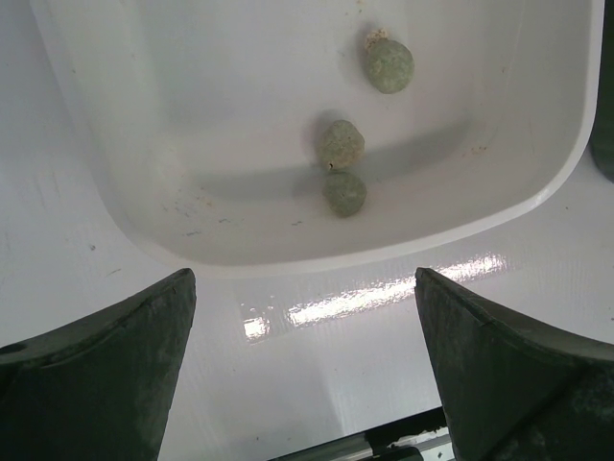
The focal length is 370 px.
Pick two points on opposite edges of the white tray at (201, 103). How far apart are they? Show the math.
True size ≈ 27.1 cm
Edge pixels: (82, 138), (587, 138)
Size in pixels = 587 - 82 = 505 px
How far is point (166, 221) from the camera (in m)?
0.211
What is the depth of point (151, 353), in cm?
10.7
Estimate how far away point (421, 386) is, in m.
0.329
